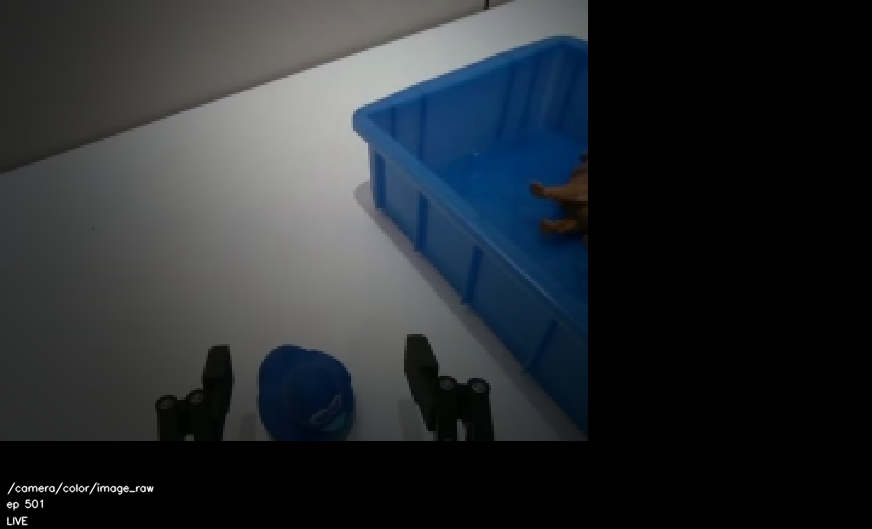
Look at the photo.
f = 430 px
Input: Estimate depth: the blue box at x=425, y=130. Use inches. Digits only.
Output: 11
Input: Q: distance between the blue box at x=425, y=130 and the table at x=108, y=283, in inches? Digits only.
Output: 9
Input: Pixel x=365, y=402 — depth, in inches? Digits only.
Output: 9
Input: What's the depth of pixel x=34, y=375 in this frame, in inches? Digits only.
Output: 10
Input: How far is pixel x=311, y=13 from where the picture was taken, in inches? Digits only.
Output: 17
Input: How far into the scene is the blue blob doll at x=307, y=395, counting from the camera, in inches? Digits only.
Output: 7
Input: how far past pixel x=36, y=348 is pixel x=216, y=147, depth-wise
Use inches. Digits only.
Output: 5
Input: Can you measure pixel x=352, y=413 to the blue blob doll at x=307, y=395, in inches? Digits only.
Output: 1
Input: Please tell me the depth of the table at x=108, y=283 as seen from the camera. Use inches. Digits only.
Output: 11
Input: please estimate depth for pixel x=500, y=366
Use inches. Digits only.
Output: 9
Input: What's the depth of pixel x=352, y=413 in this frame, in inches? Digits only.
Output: 8
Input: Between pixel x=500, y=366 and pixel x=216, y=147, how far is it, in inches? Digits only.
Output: 11
